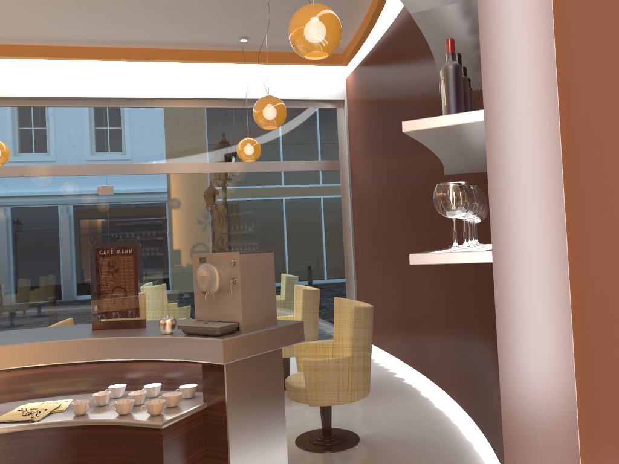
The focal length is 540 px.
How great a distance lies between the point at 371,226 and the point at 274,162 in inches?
66.7

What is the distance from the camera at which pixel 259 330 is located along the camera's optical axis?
2.30 m

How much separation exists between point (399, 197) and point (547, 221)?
431 centimetres

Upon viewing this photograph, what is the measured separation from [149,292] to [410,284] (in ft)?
11.6

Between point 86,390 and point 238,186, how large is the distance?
16.8 feet

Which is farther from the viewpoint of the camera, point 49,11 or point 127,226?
point 127,226

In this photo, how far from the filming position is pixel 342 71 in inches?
299

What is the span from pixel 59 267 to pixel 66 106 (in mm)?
2097

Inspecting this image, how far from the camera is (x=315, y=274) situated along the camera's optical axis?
758 centimetres

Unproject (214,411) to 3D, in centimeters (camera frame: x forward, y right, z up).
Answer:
(221, -39, -74)

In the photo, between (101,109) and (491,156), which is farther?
(101,109)

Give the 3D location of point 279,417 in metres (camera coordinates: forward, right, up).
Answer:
(2.47, -0.14, -0.85)

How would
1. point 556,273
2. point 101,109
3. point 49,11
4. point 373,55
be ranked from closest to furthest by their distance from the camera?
point 556,273, point 49,11, point 373,55, point 101,109

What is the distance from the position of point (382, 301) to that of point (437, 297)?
1814mm

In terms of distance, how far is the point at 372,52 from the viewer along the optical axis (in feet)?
21.4

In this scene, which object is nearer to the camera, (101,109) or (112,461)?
(112,461)

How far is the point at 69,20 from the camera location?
19.0 feet

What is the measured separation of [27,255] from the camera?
268 inches

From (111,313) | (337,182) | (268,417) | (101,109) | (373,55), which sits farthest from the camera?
(337,182)

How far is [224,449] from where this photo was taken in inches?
86.3

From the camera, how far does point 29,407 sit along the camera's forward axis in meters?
2.25

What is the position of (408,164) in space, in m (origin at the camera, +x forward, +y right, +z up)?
(5.48, 1.01, 0.69)

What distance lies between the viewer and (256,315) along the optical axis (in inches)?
91.5
